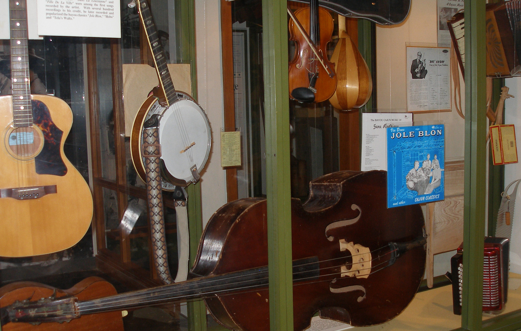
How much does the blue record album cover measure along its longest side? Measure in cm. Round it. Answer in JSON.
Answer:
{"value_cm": 32}
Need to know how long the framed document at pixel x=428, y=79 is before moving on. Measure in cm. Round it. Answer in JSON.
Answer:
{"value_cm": 27}
